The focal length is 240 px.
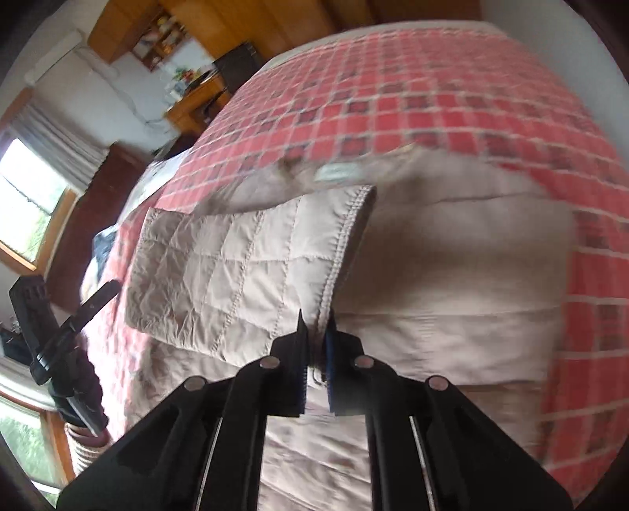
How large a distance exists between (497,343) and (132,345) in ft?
1.786

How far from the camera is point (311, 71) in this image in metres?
0.501

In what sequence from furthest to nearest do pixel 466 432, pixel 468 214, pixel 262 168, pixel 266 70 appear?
1. pixel 266 70
2. pixel 262 168
3. pixel 468 214
4. pixel 466 432

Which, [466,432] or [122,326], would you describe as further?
[122,326]

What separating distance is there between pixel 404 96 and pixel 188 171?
51.0cm

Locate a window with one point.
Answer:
(28, 188)

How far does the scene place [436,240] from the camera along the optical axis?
0.172 meters

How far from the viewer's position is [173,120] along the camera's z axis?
2.336m

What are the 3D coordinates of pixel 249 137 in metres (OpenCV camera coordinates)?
(-0.138, -0.245, 0.437)

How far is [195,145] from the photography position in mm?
596

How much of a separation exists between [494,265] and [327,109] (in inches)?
14.60

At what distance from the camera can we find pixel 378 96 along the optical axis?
0.332m

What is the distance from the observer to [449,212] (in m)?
0.172

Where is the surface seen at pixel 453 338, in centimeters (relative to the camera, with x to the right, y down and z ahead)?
(10.0, 5.9, 14.8)

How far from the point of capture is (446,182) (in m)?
0.197

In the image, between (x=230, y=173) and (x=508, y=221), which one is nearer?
(x=508, y=221)

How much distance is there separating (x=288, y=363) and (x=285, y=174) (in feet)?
0.845

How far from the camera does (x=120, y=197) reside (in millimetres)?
1942
